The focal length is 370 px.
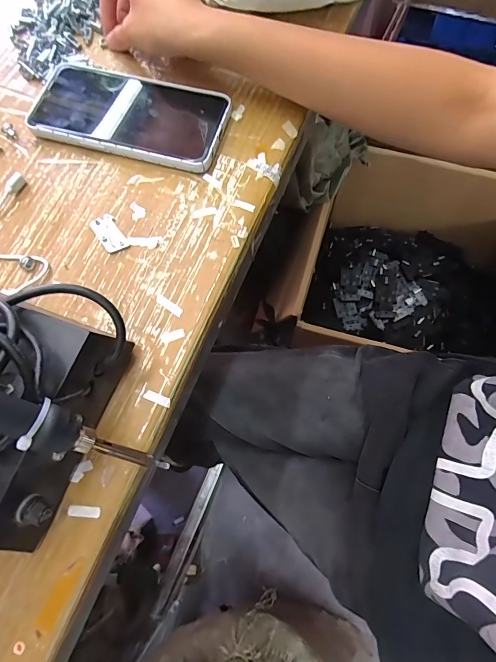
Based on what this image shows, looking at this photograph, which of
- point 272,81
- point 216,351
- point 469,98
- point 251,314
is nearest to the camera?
point 469,98

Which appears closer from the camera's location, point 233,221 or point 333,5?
point 233,221

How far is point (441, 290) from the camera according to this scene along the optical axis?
888 millimetres

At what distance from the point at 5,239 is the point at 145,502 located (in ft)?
2.765

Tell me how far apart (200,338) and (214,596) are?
0.865 metres

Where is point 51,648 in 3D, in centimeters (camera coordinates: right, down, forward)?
(-11.4, 18.4, 21.5)

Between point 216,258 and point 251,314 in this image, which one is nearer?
point 216,258

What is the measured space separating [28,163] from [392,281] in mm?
764

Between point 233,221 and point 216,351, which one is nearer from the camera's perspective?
point 233,221

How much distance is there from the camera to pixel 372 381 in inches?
17.83

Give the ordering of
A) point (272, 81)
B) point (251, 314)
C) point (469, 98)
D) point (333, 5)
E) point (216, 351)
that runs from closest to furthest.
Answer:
1. point (469, 98)
2. point (272, 81)
3. point (333, 5)
4. point (216, 351)
5. point (251, 314)

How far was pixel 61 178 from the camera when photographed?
0.313 metres

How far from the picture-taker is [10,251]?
0.959ft

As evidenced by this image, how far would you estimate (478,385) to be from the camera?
13.35 inches

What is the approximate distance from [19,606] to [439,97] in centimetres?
43.0

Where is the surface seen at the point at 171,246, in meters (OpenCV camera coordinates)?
(-0.060, -0.066, 0.290)

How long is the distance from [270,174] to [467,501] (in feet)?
1.041

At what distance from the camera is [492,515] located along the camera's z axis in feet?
0.943

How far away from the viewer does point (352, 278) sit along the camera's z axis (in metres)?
0.900

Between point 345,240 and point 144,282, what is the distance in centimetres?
83.0

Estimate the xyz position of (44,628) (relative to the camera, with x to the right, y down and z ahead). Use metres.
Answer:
(-0.119, 0.175, 0.217)

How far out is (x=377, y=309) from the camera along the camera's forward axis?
33.84 inches

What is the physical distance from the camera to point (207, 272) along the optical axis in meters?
0.284
